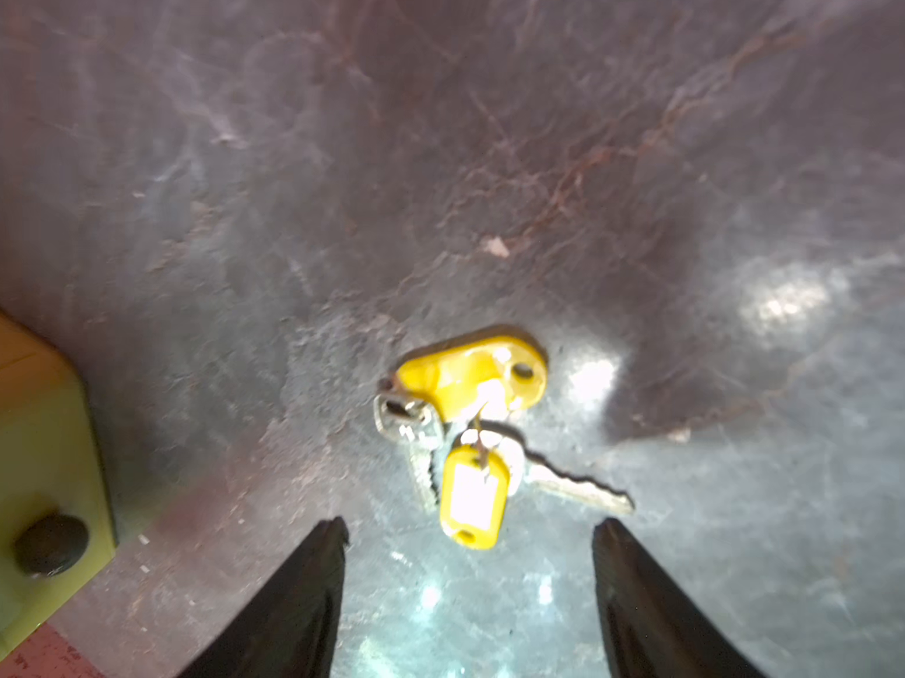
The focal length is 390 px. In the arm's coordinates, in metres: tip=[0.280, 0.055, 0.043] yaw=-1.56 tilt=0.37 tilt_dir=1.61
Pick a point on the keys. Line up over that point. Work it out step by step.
Keys: at (470, 451)
Spot straight below the gripper: (502, 450)
Offset right in the picture ≈ -0.010 m
Offset up in the picture ≈ -0.002 m
Picture right, in the arm's axes = (cos(yaw), sin(yaw)) = (cos(-1.56), sin(-1.56)) = (0.011, -1.000)
Picture up, in the arm's axes = (-sin(yaw), cos(yaw)) = (1.000, 0.011)
Move = offset right × picture right + offset up × picture up = -0.010 × (0.011, -1.000) + (-0.002) × (1.000, 0.011) = (-0.002, 0.010) m
Goal = tip + move = (0.280, 0.055) + (-0.002, 0.010) = (0.278, 0.065) m
Length of the move = √((-0.002)² + 0.010²) = 0.010 m
Lined up before moving (within 0.02 m)? 0.010 < 0.02, so yes
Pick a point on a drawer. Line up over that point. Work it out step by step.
Drawer: at (2, 403)
Spot straight below the gripper: (502, 450)
Offset right in the picture ≈ -0.214 m
Offset up in the picture ≈ -0.020 m, after correcting for the viewing angle (in raw pixels, the point is above the landing spot)
Picture right, in the arm's axes = (cos(yaw), sin(yaw)) = (cos(-1.56), sin(-1.56)) = (0.011, -1.000)
Picture up, in the arm's axes = (-sin(yaw), cos(yaw)) = (1.000, 0.011)
Move = offset right × picture right + offset up × picture up = -0.214 × (0.011, -1.000) + (-0.020) × (1.000, 0.011) = (-0.022, 0.214) m
Goal = tip + move = (0.280, 0.055) + (-0.022, 0.214) = (0.258, 0.269) m
Length of the move = √((-0.022)² + 0.214²) = 0.215 m
Lined up before moving (within 0.02 m)? 0.215 ≥ 0.02, so no
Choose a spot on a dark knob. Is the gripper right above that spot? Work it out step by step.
Dark knob: at (51, 545)
Spot straight below the gripper: (502, 450)
Offset right in the picture ≈ -0.230 m
Offset up in the picture ≈ -0.106 m
Picture right, in the arm's axes = (cos(yaw), sin(yaw)) = (cos(-1.56), sin(-1.56)) = (0.011, -1.000)
Picture up, in the arm's axes = (-sin(yaw), cos(yaw)) = (1.000, 0.011)
Move = offset right × picture right + offset up × picture up = -0.230 × (0.011, -1.000) + (-0.106) × (1.000, 0.011) = (-0.109, 0.229) m
Goal = tip + move = (0.280, 0.055) + (-0.109, 0.229) = (0.171, 0.284) m
Length of the move = √((-0.109)² + 0.229²) = 0.254 m
Lined up (within 0.02 m)? 0.254 ≥ 0.02, so no
